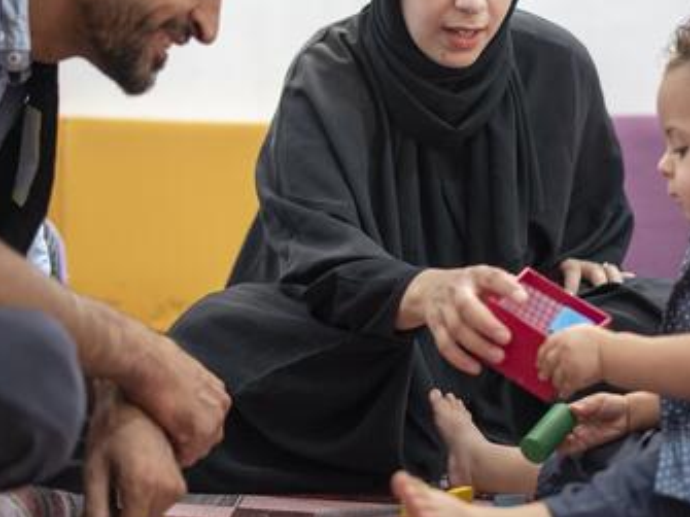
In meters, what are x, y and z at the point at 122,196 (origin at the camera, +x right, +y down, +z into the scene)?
(-0.49, -0.14, 3.17)

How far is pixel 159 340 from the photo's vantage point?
1.40 metres

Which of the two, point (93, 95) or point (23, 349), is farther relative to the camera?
point (93, 95)

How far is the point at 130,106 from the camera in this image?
3398 millimetres

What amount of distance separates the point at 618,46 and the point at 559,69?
3.69 ft

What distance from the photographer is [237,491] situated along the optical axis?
210 centimetres

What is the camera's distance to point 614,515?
1460mm

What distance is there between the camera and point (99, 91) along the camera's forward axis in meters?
3.39

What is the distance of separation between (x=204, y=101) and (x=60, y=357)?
2.26m

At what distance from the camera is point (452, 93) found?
2.19 meters

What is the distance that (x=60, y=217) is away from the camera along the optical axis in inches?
125

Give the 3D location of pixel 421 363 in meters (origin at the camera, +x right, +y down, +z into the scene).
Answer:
(0.11, 0.15, 2.13)

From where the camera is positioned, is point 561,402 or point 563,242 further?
point 563,242

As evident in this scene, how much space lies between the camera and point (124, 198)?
3.17 metres

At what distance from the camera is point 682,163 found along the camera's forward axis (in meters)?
1.58

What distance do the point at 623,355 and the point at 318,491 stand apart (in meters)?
0.72

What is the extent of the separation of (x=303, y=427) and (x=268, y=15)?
60.8 inches

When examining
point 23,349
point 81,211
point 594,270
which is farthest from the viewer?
point 81,211

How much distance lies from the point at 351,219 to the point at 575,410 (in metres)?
0.52

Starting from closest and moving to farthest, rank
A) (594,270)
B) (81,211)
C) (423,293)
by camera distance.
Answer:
(423,293) → (594,270) → (81,211)

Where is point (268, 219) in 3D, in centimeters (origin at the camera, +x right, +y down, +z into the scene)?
(-11, -6, 217)

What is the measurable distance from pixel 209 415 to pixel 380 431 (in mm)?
665

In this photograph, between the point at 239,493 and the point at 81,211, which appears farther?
the point at 81,211
